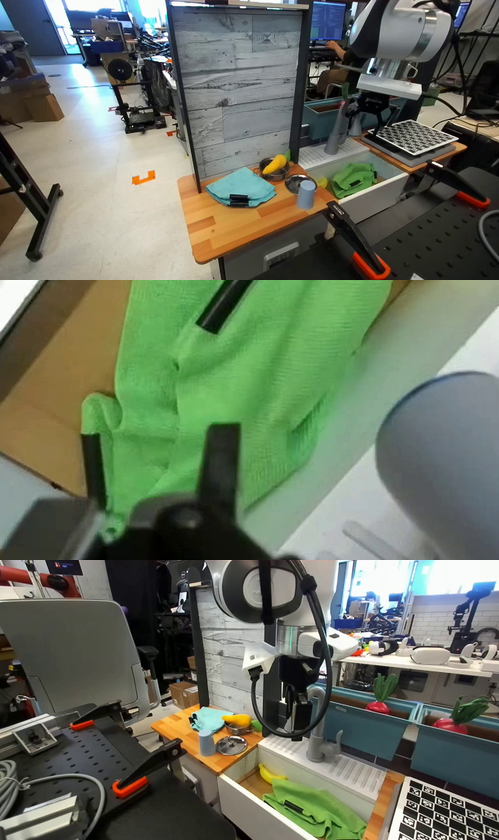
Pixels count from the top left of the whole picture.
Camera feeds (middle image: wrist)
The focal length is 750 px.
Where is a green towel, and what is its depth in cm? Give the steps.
Location: (266, 325)
Edges: (131, 282), (339, 384)
Span in the image = √((339 − 131)² + (384 − 282)²) = 232 px
True span ≈ 11.3 cm
Depth = focal length × true span / span in the image = 750 × 11.3 / 232 = 36.5 cm
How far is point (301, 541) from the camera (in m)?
0.326
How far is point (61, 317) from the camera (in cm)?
37.3
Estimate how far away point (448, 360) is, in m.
0.309
